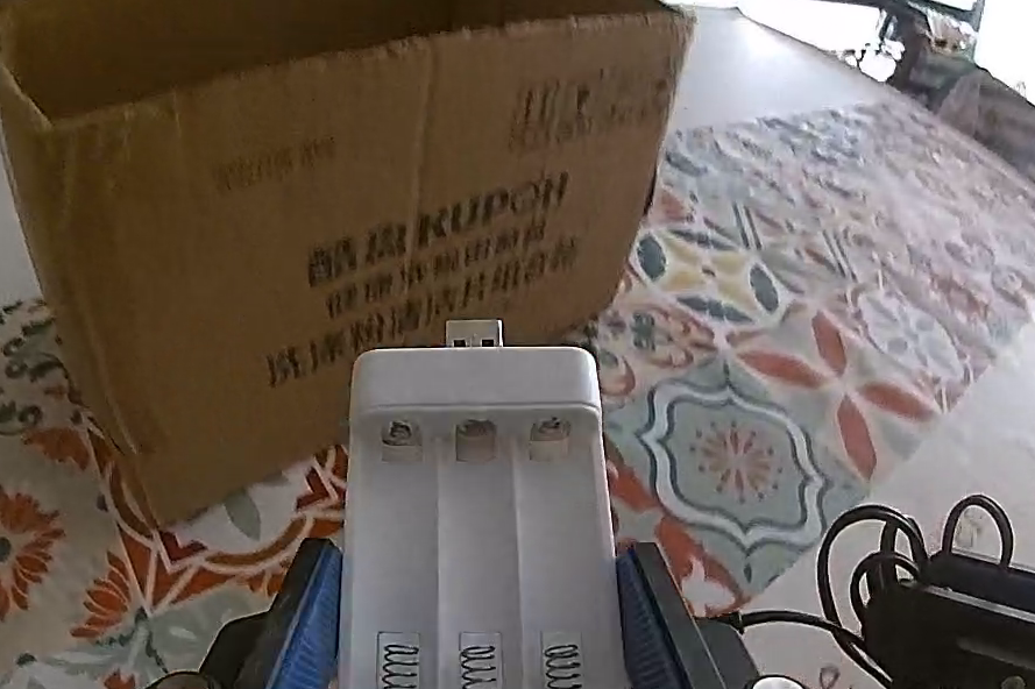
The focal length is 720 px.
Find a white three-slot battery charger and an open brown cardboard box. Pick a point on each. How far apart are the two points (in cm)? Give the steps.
White three-slot battery charger: at (482, 541), depth ≈ 12.2 cm
Open brown cardboard box: at (346, 169), depth ≈ 18.2 cm
Difference in the image plane ≈ 9.1 cm
Depth difference = 18.2 − 12.2 = 6.0 cm
Total distance = √(difference in the image plane² + depth difference²) = √(9.1² + 6.0²) = 10.9 cm
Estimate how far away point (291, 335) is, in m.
0.21
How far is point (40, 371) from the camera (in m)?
0.27
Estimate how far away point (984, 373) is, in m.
0.36
